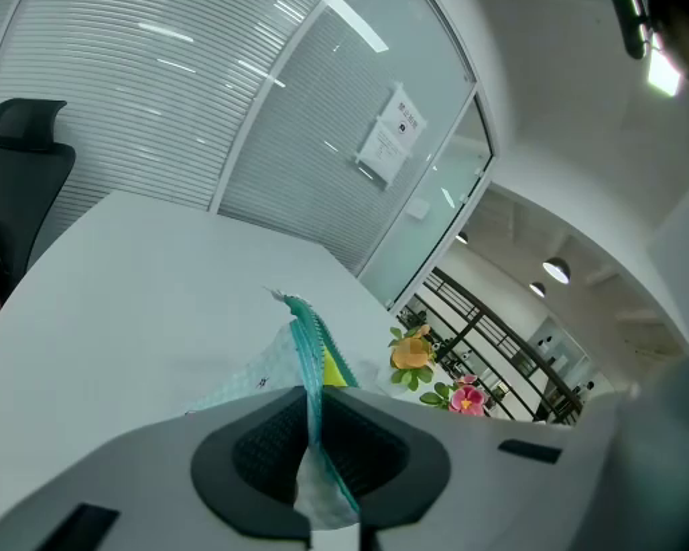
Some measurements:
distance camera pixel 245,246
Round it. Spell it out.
sixty-one centimetres
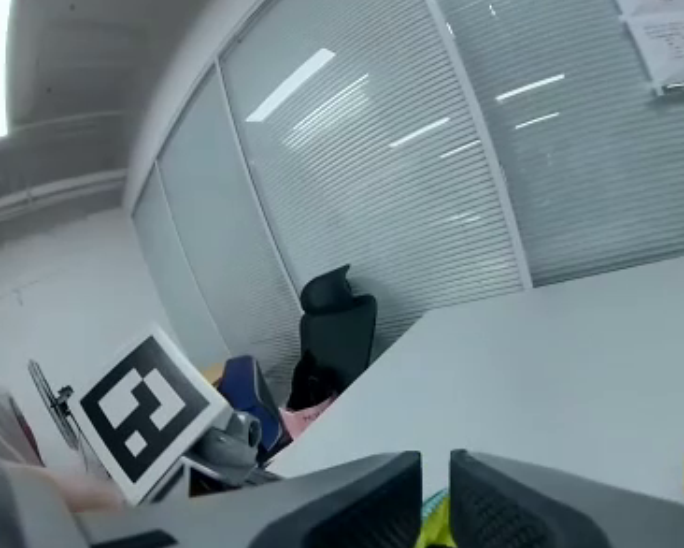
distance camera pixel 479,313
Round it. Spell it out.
seventy-seven centimetres
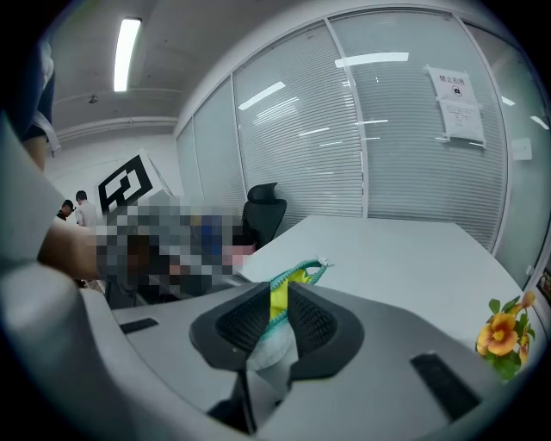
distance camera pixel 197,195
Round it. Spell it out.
two hundred ten centimetres
